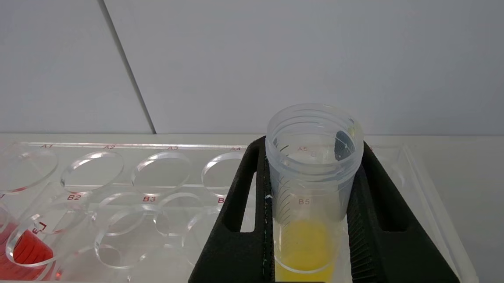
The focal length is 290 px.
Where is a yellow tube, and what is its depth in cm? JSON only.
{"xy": [312, 188], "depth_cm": 10.9}
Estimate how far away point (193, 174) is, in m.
0.24
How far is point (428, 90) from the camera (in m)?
0.25
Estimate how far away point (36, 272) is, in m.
0.15
